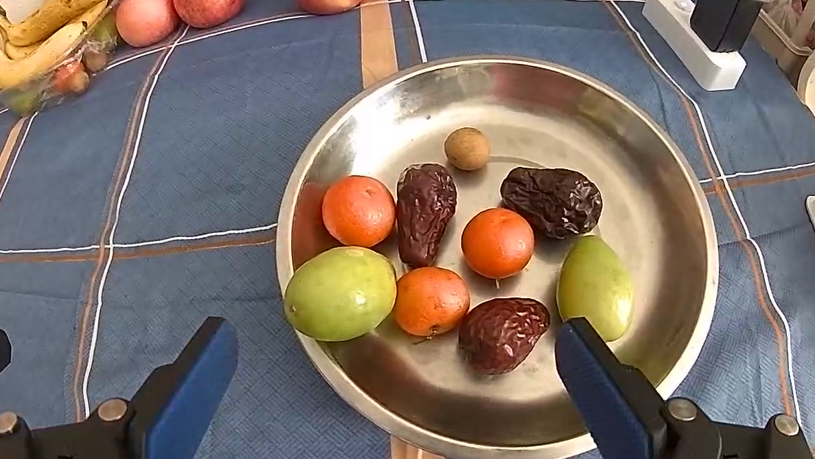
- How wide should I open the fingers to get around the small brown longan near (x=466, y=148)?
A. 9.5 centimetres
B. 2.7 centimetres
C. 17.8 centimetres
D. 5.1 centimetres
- B
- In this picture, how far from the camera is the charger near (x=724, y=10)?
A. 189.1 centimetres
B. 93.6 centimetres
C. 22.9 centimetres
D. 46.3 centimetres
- C
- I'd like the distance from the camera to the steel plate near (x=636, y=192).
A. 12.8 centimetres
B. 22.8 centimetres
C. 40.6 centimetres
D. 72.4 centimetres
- B
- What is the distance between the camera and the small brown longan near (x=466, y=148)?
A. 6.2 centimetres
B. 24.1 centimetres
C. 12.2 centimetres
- B
